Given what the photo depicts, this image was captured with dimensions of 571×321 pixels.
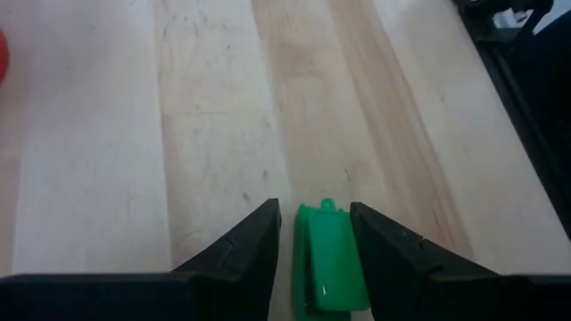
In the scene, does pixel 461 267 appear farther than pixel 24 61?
No

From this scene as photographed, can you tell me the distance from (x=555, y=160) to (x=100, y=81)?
0.769 feet

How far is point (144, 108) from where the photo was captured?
113 millimetres

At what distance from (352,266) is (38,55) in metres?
0.14

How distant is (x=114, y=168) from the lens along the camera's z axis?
10.2cm

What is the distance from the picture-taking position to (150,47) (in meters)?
0.12

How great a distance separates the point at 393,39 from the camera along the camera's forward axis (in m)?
0.17

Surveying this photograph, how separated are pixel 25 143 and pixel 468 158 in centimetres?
19.3

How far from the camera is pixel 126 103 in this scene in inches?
4.37

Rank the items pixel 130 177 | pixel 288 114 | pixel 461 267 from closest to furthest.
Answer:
pixel 461 267
pixel 130 177
pixel 288 114

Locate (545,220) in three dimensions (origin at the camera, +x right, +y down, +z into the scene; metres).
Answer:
(0.137, 0.030, 0.152)

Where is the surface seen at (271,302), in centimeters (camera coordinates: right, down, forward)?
(-0.6, 4.9, 10.1)

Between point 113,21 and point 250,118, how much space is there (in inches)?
2.78

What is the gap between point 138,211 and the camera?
0.326 ft

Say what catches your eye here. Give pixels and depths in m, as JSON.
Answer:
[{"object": "green stapler", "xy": [328, 261], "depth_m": 0.091}]

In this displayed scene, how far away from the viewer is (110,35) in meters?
0.12

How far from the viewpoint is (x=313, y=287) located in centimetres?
9.3

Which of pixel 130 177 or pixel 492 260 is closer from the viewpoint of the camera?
pixel 130 177
